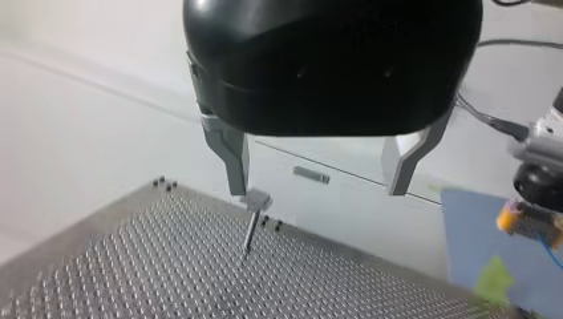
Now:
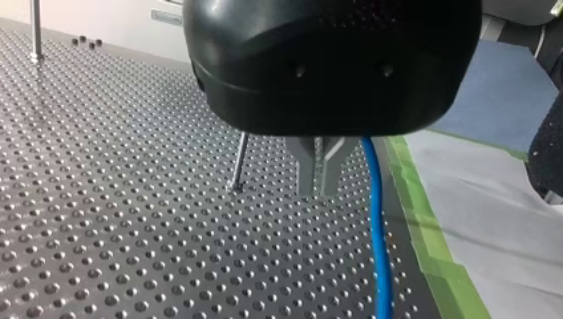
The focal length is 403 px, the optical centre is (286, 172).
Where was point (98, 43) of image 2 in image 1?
[280, 224]
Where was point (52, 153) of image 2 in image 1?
out of view
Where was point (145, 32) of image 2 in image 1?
[285, 183]
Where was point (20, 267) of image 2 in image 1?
out of view
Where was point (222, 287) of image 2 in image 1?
out of view
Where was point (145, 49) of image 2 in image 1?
[282, 197]
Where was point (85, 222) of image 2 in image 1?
out of view
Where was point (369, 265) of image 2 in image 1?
out of view
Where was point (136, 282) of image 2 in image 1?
out of view
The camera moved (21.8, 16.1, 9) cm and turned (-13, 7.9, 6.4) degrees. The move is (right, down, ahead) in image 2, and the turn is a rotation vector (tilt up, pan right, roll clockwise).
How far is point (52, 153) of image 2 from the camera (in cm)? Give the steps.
In image 1: out of view, so can't triangulate
Depth ≈ 40.7 cm
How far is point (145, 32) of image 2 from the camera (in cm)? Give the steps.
In image 1: (285, 183)
Lens distortion: small
Corrected for the turn = (285, 183) rotated by (13, -7.9, -6.4) degrees = (224, 93)
Shift in x = 224 - 145 = 79 px
Pixels from centre = 224 - 286 = -62 px
Depth = (focal length * move right - pixels from centre * move ahead) / shift = (403 * 21.8 - (-62) * 9) / 79 = (8785.4 - (-558)) / 79 = 9343.4 / 79 = 118.3 cm
